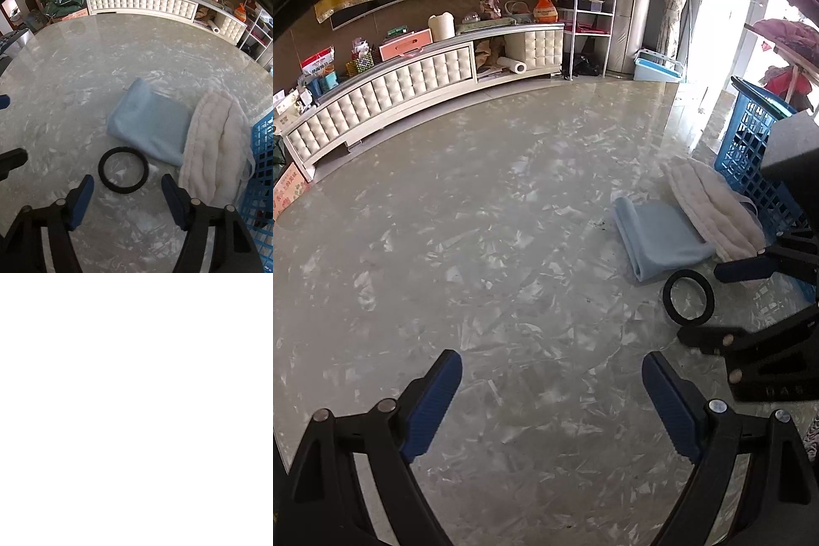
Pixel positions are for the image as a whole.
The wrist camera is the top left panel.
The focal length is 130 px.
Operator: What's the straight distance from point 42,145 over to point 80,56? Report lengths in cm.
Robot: A string stretched from point 42,145 to point 80,56 would measure 11 centimetres.
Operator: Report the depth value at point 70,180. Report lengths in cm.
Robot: The distance between the lens and point 70,180 is 8 centimetres.
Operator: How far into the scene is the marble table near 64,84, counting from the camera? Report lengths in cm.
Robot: Along the camera's viewing axis, the marble table near 64,84 is 11 centimetres out.
